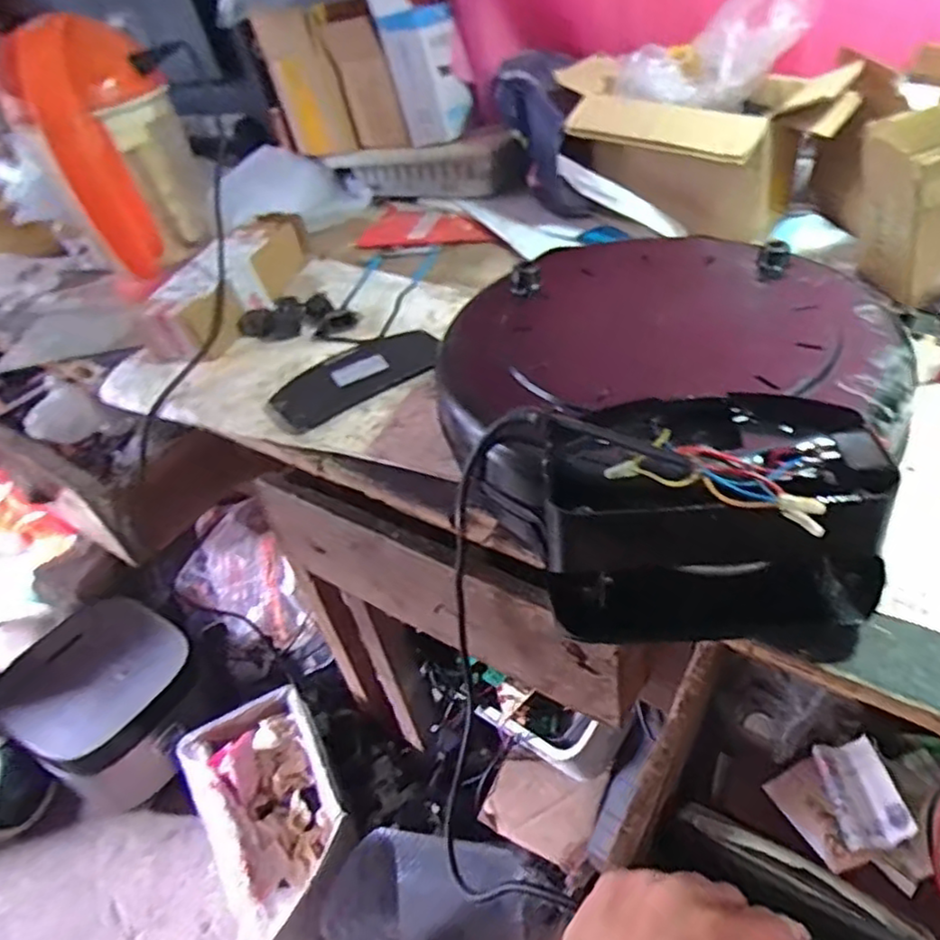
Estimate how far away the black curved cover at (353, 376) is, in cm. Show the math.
Endpoints: (275, 417), (435, 337)
Real span ≈ 17.3 cm
Apparent span = sqrt((435 - 275)^2 + (417 - 337)^2) = 179 px
Focal length ≈ 680 px
Depth = focal length * real span / apparent span = 680 * 17.3 / 179 = 65.7 cm
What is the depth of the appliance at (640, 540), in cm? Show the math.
Endpoints: (435, 401), (914, 398)
Real span ≈ 33.6 cm
Apparent span = sqrt((914 - 435)^2 + (401 - 398)^2) = 479 px
Depth = focal length * real span / apparent span = 680 * 33.6 / 479 = 47.7 cm
